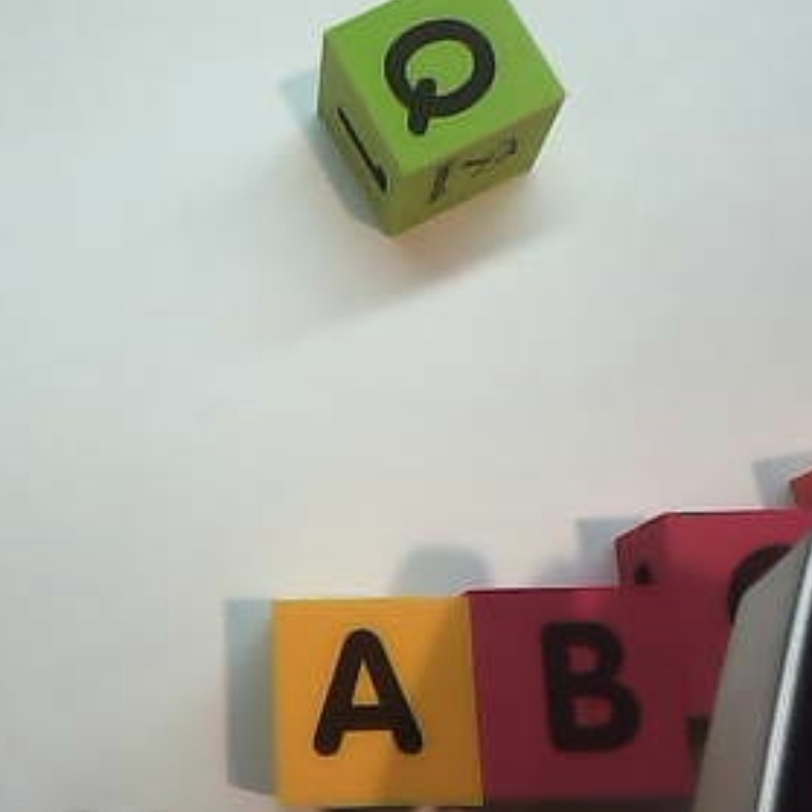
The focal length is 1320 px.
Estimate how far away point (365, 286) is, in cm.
40.9
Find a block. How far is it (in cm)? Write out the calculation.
Location: (438, 91)
Endpoints: (337, 143), (536, 48)
Apparent span = √((536 − 337)² + (143 − 48)²) = 221 px
True span ≈ 6.7 cm
Depth = focal length × true span ÷ apparent span = 1320 × 6.7 ÷ 221 = 40.0 cm
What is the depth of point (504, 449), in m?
0.394
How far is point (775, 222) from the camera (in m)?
0.410
